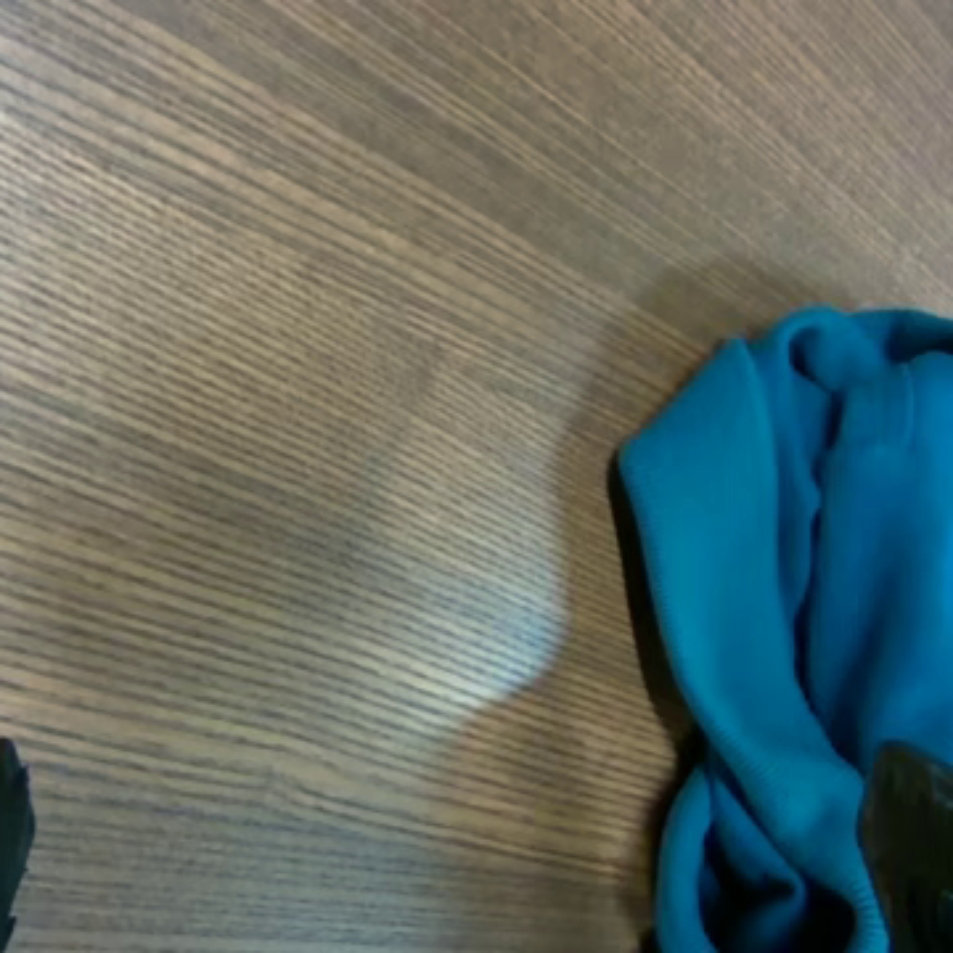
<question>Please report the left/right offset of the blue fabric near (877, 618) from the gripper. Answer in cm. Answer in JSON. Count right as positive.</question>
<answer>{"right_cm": 10.3}</answer>
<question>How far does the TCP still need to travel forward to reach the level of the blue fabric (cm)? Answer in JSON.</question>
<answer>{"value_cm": 10.0}</answer>
